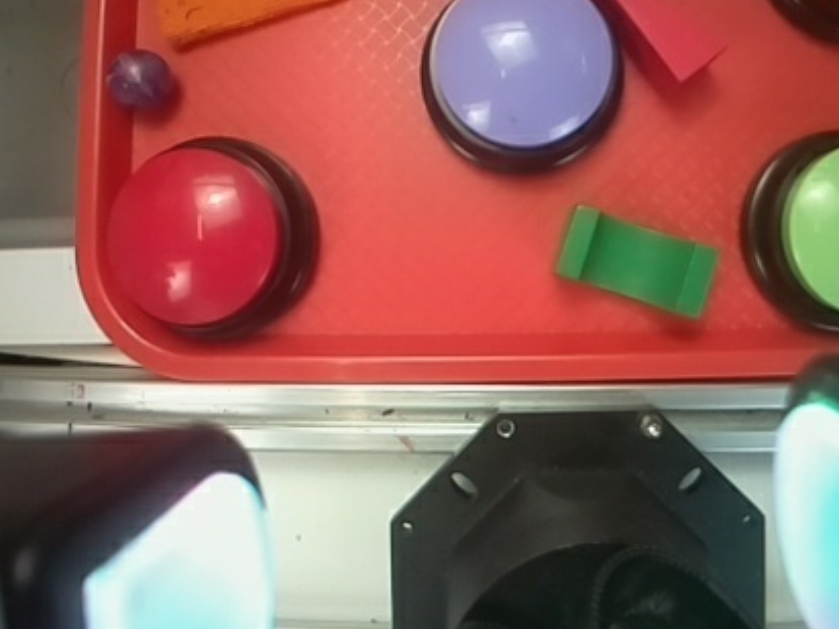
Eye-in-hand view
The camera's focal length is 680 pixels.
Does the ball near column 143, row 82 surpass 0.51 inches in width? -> yes
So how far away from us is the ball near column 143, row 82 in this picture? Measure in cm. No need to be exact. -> 28 centimeters
